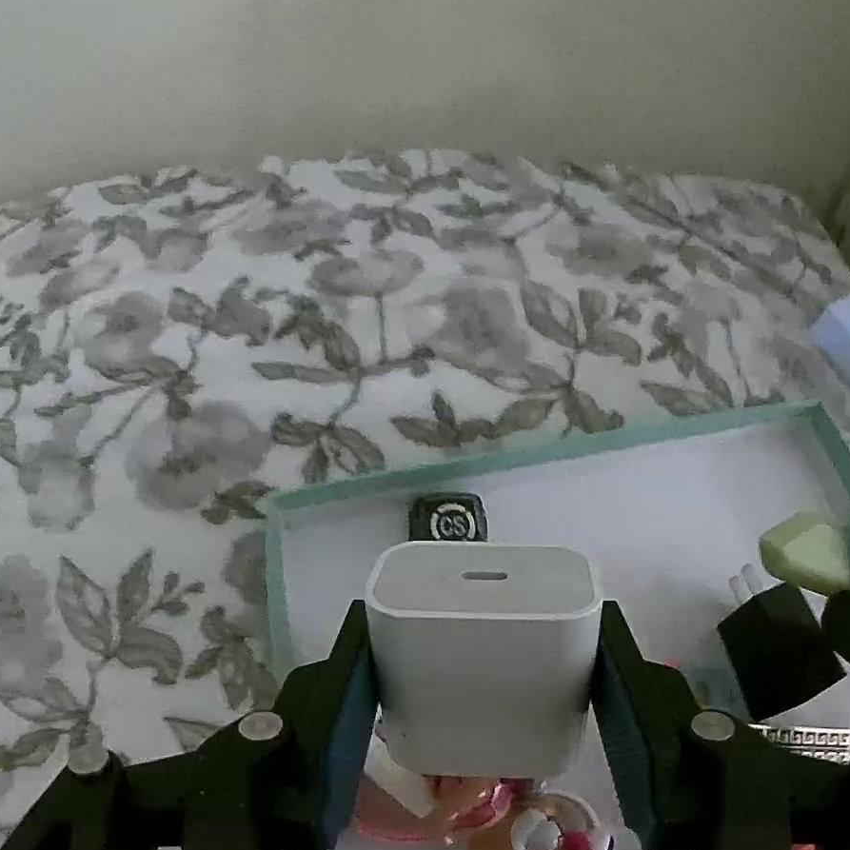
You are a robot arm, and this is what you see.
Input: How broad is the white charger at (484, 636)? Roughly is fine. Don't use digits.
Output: four centimetres
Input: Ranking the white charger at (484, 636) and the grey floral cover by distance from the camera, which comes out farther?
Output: the grey floral cover
